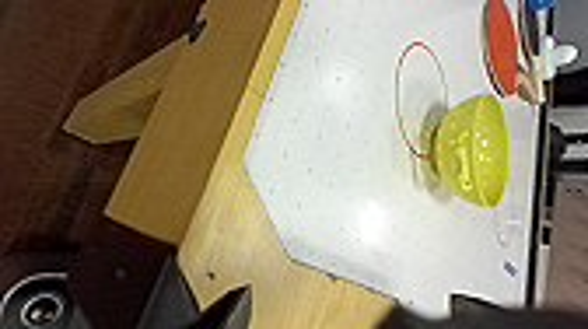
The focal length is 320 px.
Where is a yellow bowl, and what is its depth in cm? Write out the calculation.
Pixel: (470, 155)
Edges: (470, 99), (470, 201)
Size in the image = 201 - 99 = 102 px
True size ≈ 10.1 cm
Depth = focal length · true size / size in the image = 320 · 10.1 / 102 = 31.7 cm
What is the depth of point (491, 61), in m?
0.50
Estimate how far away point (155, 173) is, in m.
0.21
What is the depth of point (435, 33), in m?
0.37
